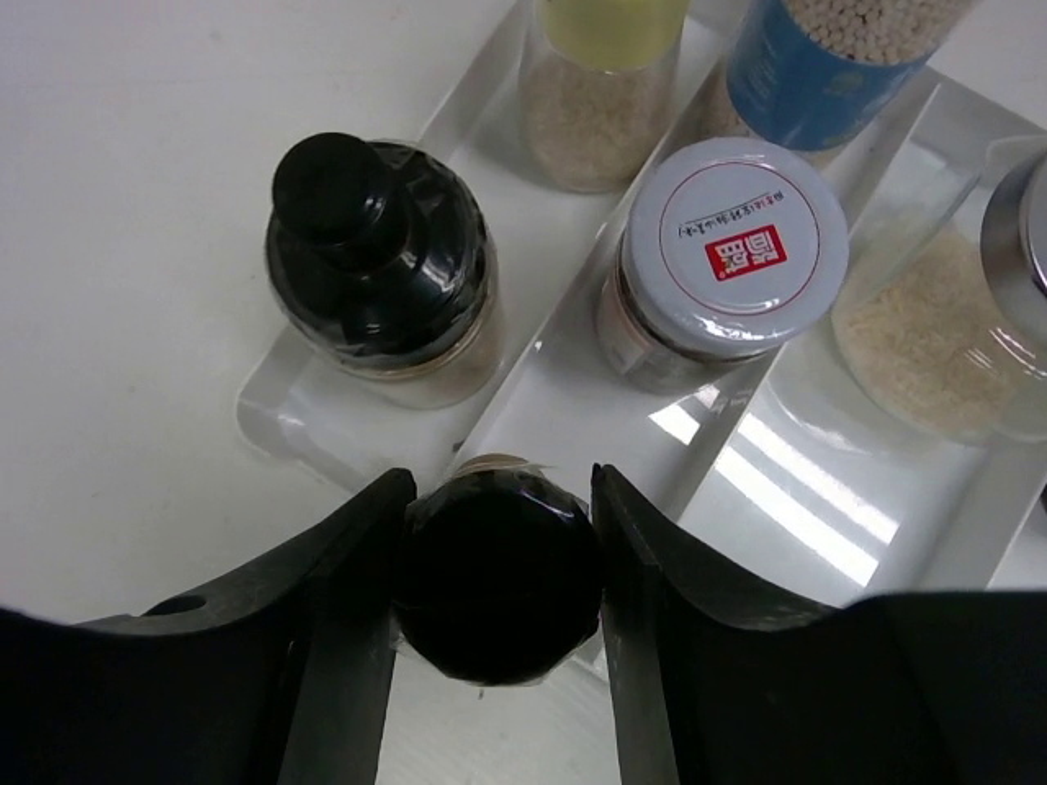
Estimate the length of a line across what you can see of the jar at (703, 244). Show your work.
True size ~ 6.0 cm
Edge pixels: (661, 164), (760, 354)
Apparent size = sqrt((760 - 661)**2 + (354 - 164)**2) = 214 px
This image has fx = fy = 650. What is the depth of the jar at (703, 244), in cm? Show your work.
Depth = focal length * true size / apparent size = 650 * 6.0 / 214 = 18.2 cm
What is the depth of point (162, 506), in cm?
26.4
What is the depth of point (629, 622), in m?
0.10
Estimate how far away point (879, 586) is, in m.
0.26
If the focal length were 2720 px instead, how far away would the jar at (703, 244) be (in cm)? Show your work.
Depth = focal length * true size / apparent size = 2720 * 6.0 / 214 = 76.3 cm
